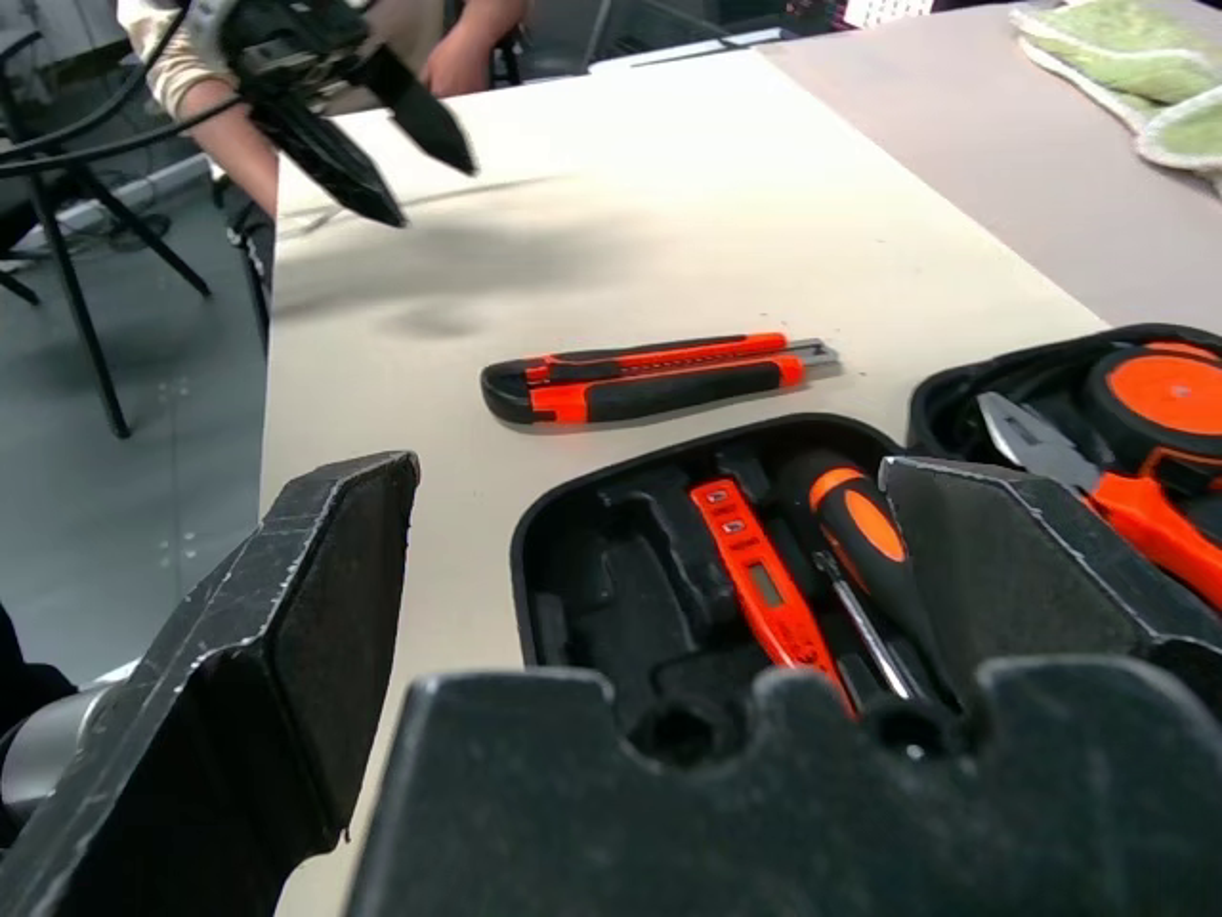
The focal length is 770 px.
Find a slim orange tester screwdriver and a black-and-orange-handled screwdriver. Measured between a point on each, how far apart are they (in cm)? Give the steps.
Slim orange tester screwdriver: at (753, 591), depth ~ 23.2 cm
Black-and-orange-handled screwdriver: at (867, 562), depth ~ 23.6 cm
Gap in the image plane ~ 3.7 cm
Depth gap = 23.6 - 23.2 = 0.4 cm
Straight-line distance = sqrt(gap in the image plane**2 + depth gap**2) = sqrt(3.7**2 + 0.4**2) = 3.7 cm
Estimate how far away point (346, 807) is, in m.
0.068
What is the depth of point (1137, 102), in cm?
50.0
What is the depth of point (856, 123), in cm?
52.9
